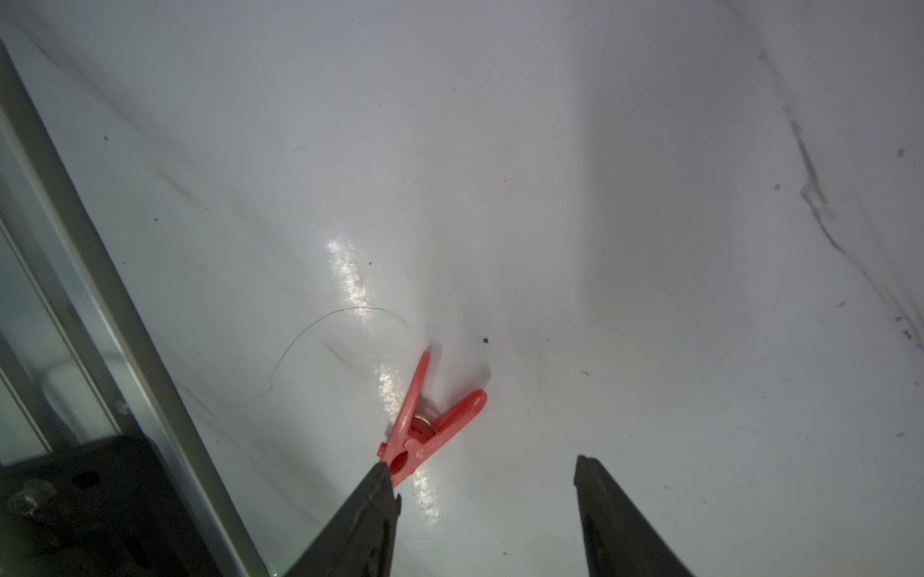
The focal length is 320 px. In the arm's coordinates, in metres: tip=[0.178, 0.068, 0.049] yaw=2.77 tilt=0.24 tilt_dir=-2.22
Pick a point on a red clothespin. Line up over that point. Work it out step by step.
Red clothespin: pixel (415, 439)
Going straight down, the gripper lands at: (467, 401)
Error right in the picture: about -0.020 m
Error up in the picture: about -0.011 m
Picture right, in the arm's axes = (cos(yaw), sin(yaw)) = (cos(2.77), sin(2.77)) = (-0.932, 0.363)
Picture up, in the arm's axes = (-sin(yaw), cos(yaw)) = (-0.363, -0.932)
Move = error right * picture right + error up * picture up = -0.020 * (-0.932, 0.363) + (-0.011) * (-0.363, -0.932) = (0.023, 0.003) m
New position = tip + move = (0.178, 0.068) + (0.023, 0.003) = (0.201, 0.071) m
Length of the move = sqrt(0.023^2 + 0.003^2) = 0.023 m
Lined up before the move (within 0.02 m)? 0.023 >= 0.02, so no
